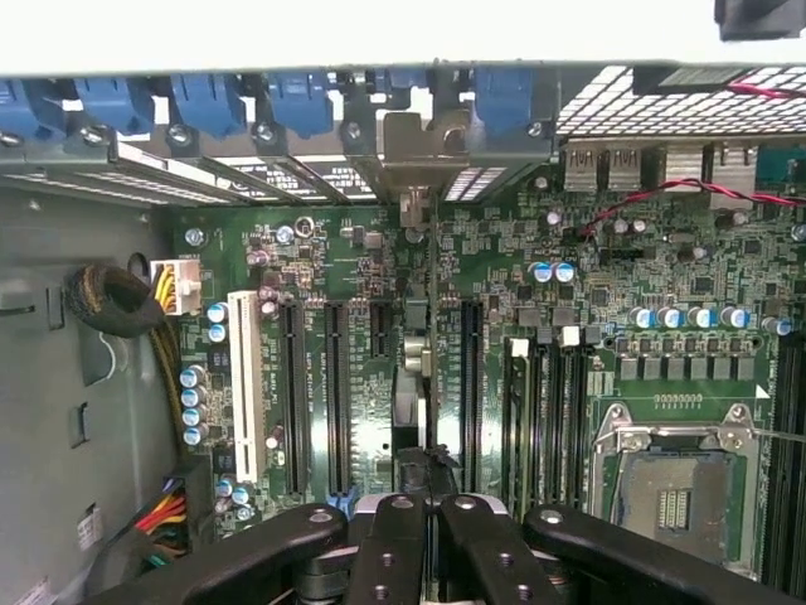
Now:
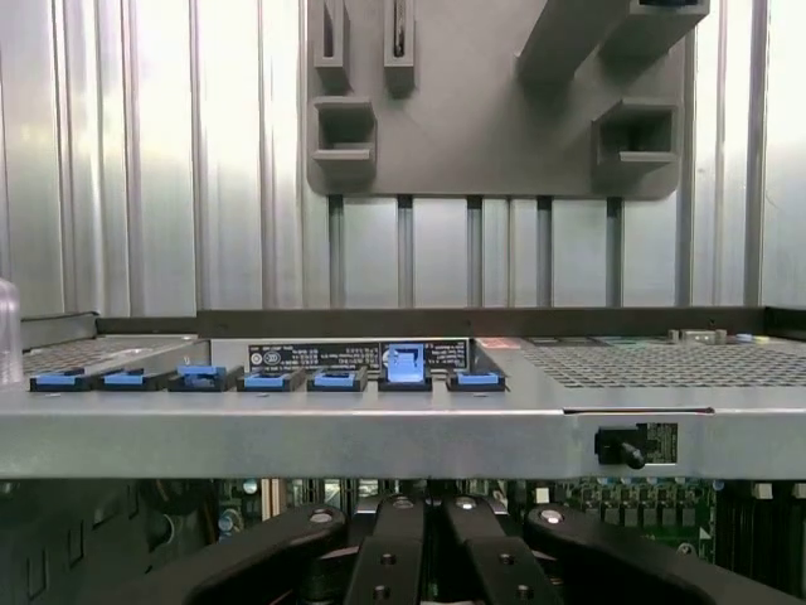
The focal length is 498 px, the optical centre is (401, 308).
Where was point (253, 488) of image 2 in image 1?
[220, 335]
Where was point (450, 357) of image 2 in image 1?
hidden
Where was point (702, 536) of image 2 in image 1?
[758, 395]
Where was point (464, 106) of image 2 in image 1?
out of view
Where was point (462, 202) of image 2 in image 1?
out of view
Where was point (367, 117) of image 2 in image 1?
out of view
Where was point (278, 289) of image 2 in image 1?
hidden
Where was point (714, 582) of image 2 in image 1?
on the gripper
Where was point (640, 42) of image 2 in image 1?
out of view
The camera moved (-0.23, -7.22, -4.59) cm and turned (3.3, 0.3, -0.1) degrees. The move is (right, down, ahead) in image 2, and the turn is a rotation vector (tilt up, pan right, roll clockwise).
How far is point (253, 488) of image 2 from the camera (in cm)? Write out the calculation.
In image 1: (220, 335)
Lens distortion: small
With the camera's turn undone = (220, 335) rotated by (-3.3, -0.3, 0.1) degrees = (216, 364)
Parallax in y = 364 - 488 = -124 px
Pixels from centre = 364 - 308 = 56 px
Depth = (focal length × move down - pixels from centre × move ahead) / parallax = (498 × (-7.22) - 56 × (-4.59)) / (-124) = (-3595.56 - (-257.04)) / (-124) = -3338.52 / (-124) = 26.9 cm
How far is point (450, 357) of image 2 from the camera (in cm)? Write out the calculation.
In image 1: hidden, so can't triangulate
Estimated depth ≈ 26.9 cm
